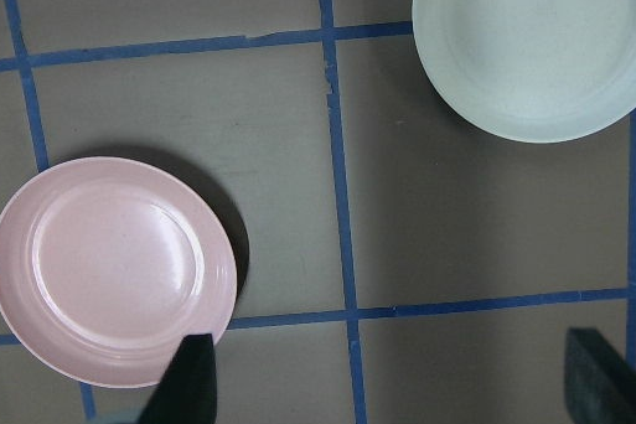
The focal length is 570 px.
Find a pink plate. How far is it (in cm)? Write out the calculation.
Location: (110, 262)
Opposite edges: (15, 334), (205, 204)
Span in pixels = √((205 - 15)² + (334 - 204)²) = 230 px
Physical span ≈ 19.8 cm
Depth = focal length × physical span / span in pixels = 570 × 19.8 / 230 = 49.1 cm
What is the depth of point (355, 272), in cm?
49.2
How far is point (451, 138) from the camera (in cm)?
46.9
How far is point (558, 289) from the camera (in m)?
0.49
